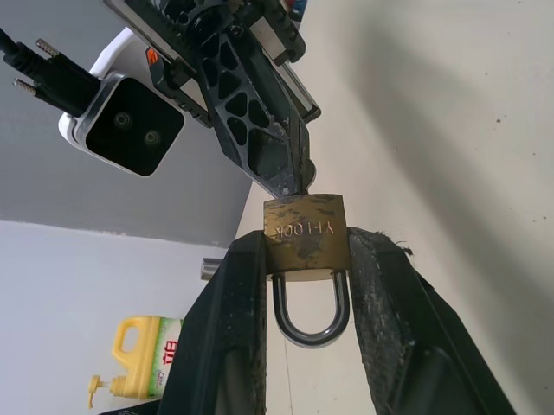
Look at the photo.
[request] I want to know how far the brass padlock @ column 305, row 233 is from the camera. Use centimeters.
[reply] 9.6 cm
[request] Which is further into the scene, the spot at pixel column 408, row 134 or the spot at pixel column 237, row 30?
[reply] The spot at pixel column 408, row 134
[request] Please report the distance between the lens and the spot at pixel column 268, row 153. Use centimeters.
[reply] 10.9 cm
